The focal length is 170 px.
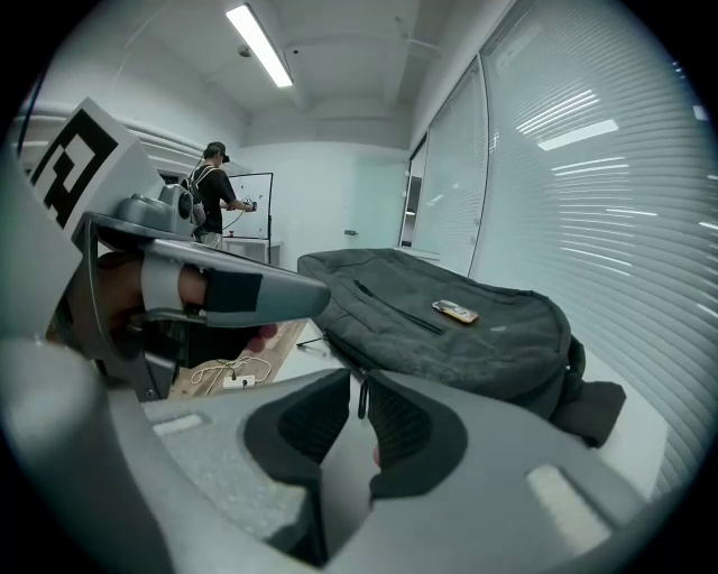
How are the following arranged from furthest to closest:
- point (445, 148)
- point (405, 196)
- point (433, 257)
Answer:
1. point (405, 196)
2. point (445, 148)
3. point (433, 257)

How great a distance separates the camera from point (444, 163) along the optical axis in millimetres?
1125

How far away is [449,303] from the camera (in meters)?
0.27

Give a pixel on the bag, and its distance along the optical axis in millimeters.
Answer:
[471, 325], 221 millimeters

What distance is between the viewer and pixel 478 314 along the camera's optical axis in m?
0.24

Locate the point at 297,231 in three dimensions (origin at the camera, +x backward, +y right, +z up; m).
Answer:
(-2.743, -1.090, 0.944)

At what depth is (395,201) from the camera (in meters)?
2.57

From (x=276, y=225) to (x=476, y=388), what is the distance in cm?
326.0

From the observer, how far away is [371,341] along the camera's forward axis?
158 mm

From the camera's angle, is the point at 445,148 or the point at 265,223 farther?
the point at 265,223

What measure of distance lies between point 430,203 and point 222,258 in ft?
5.58

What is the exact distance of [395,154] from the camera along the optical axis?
2348mm

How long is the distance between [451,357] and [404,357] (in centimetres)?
5.9

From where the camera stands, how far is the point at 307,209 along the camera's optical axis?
103.83 inches

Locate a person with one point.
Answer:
(214,191)

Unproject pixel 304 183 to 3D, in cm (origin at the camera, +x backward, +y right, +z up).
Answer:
(-251.9, -95.1, 173.2)

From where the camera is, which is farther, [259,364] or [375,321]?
[259,364]

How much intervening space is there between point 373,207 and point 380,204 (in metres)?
0.14

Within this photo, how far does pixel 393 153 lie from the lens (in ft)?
7.69
